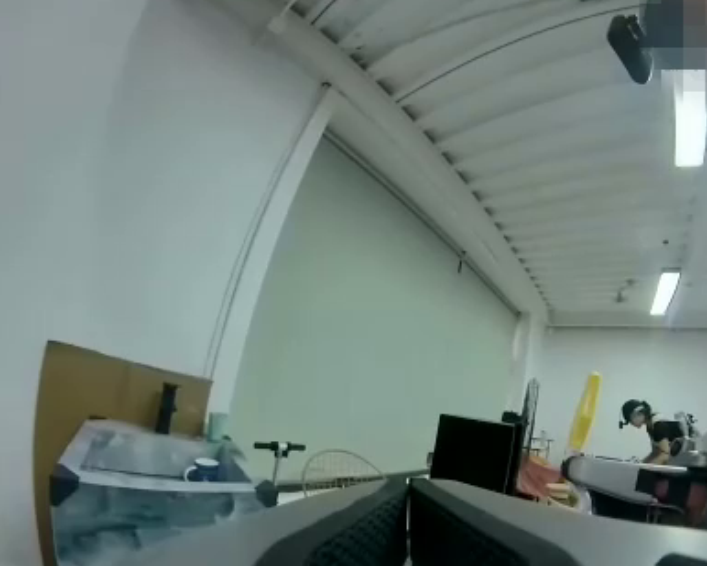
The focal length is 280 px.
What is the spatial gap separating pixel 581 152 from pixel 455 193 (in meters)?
1.142

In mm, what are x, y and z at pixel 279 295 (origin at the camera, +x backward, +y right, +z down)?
(-1549, -411, 65)

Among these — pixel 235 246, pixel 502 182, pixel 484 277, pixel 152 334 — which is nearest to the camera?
pixel 152 334

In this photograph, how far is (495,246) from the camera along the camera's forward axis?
3.042 metres

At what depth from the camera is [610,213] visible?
2054 mm

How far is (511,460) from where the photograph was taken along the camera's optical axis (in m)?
0.885

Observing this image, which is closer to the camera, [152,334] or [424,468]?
[152,334]

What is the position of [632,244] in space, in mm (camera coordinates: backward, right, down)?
(-2210, 3086, -614)

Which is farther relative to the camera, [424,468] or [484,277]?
[484,277]

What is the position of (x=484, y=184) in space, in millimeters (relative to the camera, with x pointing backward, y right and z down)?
(-2476, 1220, -1004)

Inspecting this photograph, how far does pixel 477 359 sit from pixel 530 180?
2.141 metres

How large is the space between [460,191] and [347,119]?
1269 mm

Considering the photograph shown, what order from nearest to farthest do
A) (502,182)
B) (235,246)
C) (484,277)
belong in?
(235,246) → (502,182) → (484,277)

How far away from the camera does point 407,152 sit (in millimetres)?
2043

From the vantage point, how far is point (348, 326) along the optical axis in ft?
6.030

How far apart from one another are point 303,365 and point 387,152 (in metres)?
1.640

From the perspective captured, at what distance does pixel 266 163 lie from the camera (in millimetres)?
1388

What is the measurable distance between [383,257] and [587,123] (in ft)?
6.030

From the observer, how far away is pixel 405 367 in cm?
216.4

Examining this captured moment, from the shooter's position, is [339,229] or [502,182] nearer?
[339,229]

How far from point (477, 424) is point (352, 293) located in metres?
1.158

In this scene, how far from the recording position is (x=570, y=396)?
3516 millimetres

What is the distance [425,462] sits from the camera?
2.163 metres
